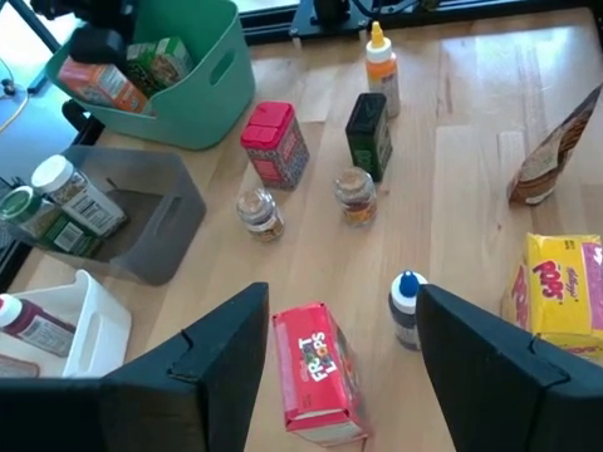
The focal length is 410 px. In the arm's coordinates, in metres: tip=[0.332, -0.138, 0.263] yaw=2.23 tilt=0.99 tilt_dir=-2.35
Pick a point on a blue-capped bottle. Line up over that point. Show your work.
Blue-capped bottle: at (405, 288)
Spot straight below the gripper: (387, 447)
Gap right in the picture ≈ 0.027 m
Gap up in the picture ≈ 0.085 m
Picture right, in the arm's axes = (cos(yaw), sin(yaw)) = (cos(2.23), sin(2.23)) = (-0.612, 0.790)
Picture up, in the arm's axes = (-sin(yaw), cos(yaw)) = (-0.790, -0.612)
Move = gap right * picture right + gap up * picture up = 0.027 * (-0.612, 0.790) + 0.085 * (-0.790, -0.612) = (-0.084, -0.031) m
Target = tip + move = (0.332, -0.138) + (-0.084, -0.031) = (0.248, -0.169) m
Distance to move = sqrt((-0.084)^2 + (-0.031)^2) = 0.090 m
Already lined up (within 0.02 m)? 0.090 >= 0.02, so no
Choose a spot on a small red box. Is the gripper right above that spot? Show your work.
Small red box: at (273, 143)
Spot straight below the gripper: (387, 447)
Gap right in the picture ≈ -0.083 m
Gap up in the picture ≈ 0.280 m
Picture right, in the arm's axes = (cos(yaw), sin(yaw)) = (cos(2.23), sin(2.23)) = (-0.612, 0.790)
Picture up, in the arm's axes = (-sin(yaw), cos(yaw)) = (-0.790, -0.612)
Move = gap right * picture right + gap up * picture up = -0.083 * (-0.612, 0.790) + 0.280 * (-0.790, -0.612) = (-0.170, -0.237) m
Target = tip + move = (0.332, -0.138) + (-0.170, -0.237) = (0.162, -0.375) m
Distance to move = sqrt((-0.170)^2 + (-0.237)^2) = 0.292 m
Lined up (within 0.02 m)? 0.292 >= 0.02, so no
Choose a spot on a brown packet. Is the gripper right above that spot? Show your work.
Brown packet: at (530, 187)
Spot straight below the gripper: (387, 447)
Gap right in the picture ≈ 0.160 m
Gap up in the picture ≈ 0.206 m
Picture right, in the arm's axes = (cos(yaw), sin(yaw)) = (cos(2.23), sin(2.23)) = (-0.612, 0.790)
Picture up, in the arm's axes = (-sin(yaw), cos(yaw)) = (-0.790, -0.612)
Move = gap right * picture right + gap up * picture up = 0.160 * (-0.612, 0.790) + 0.206 * (-0.790, -0.612) = (-0.261, 0.000) m
Target = tip + move = (0.332, -0.138) + (-0.261, 0.000) = (0.071, -0.138) m
Distance to move = sqrt((-0.261)^2 + 0.000^2) = 0.261 m
Lined up (within 0.02 m)? 0.261 >= 0.02, so no
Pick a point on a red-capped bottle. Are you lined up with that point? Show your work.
Red-capped bottle: at (19, 318)
Spot straight below the gripper: (387, 447)
Gap right in the picture ≈ -0.329 m
Gap up in the picture ≈ 0.108 m
Picture right, in the arm's axes = (cos(yaw), sin(yaw)) = (cos(2.23), sin(2.23)) = (-0.612, 0.790)
Picture up, in the arm's axes = (-sin(yaw), cos(yaw)) = (-0.790, -0.612)
Move = gap right * picture right + gap up * picture up = -0.329 * (-0.612, 0.790) + 0.108 * (-0.790, -0.612) = (0.116, -0.326) m
Target = tip + move = (0.332, -0.138) + (0.116, -0.326) = (0.448, -0.464) m
Distance to move = sqrt(0.116^2 + (-0.326)^2) = 0.346 m
Lined up (within 0.02 m)? 0.346 >= 0.02, so no
